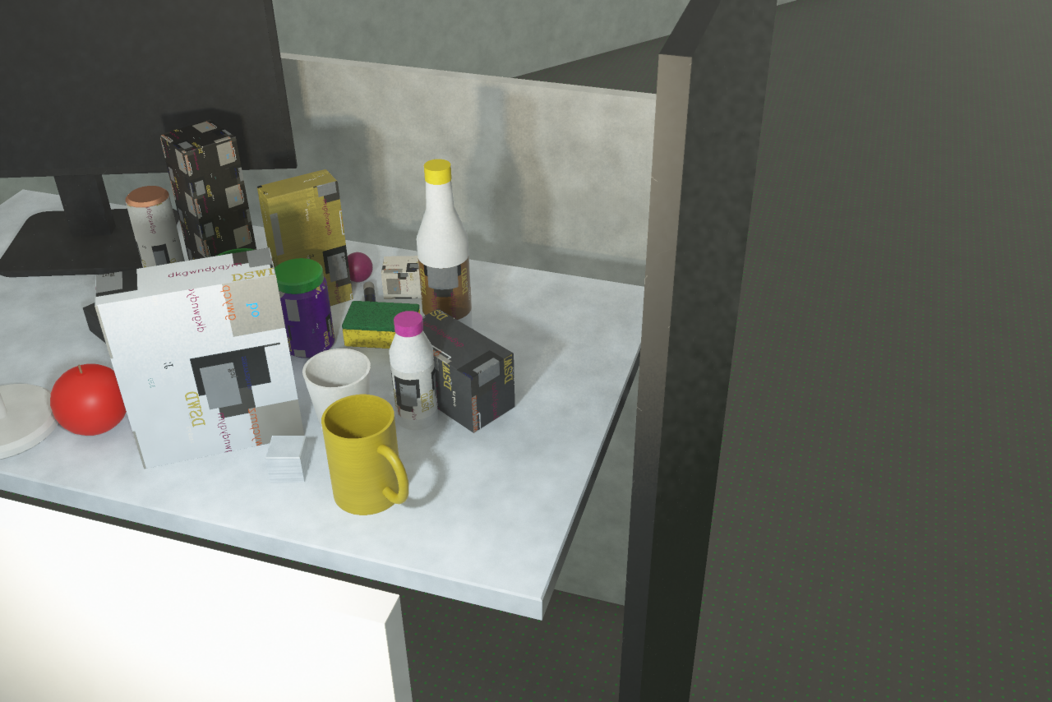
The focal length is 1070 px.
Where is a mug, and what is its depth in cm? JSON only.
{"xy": [364, 458], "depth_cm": 103.3}
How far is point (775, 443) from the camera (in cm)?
243.8
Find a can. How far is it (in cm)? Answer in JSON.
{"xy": [154, 226], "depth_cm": 135.1}
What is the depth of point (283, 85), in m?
1.39
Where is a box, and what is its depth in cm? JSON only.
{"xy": [200, 355], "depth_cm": 107.8}
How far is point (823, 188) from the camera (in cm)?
342.1
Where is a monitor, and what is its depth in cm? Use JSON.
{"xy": [117, 104], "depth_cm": 139.4}
